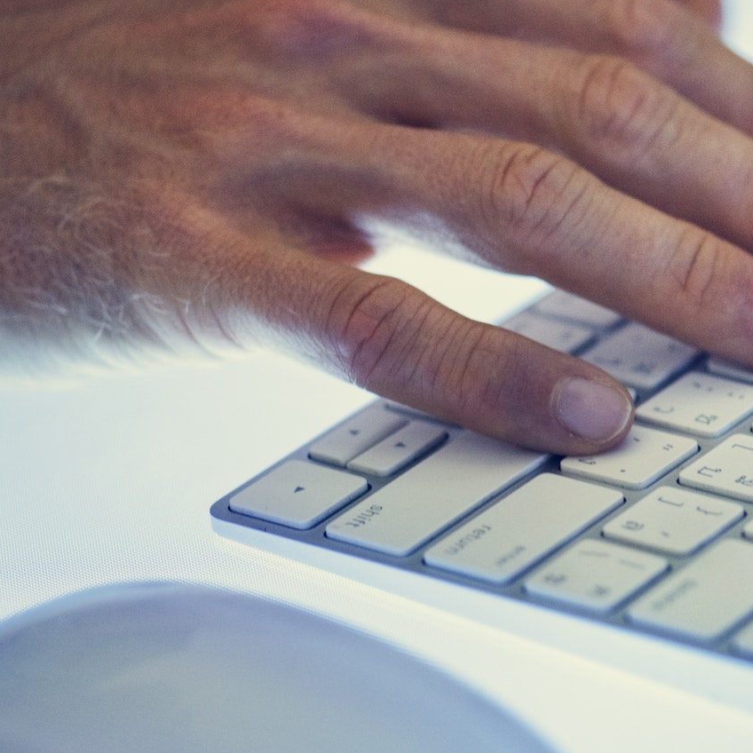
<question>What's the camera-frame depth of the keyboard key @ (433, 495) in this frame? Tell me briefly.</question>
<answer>318mm or so.</answer>
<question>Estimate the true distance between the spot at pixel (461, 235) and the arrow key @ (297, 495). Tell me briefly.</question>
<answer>Roughly 58mm in a straight line.</answer>
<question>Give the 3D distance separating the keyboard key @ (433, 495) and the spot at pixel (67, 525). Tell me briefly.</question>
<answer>The distance is about 58mm.</answer>
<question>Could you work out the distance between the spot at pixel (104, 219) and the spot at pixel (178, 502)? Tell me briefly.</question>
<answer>About 52mm.</answer>
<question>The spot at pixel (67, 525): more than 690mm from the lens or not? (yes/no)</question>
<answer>No</answer>
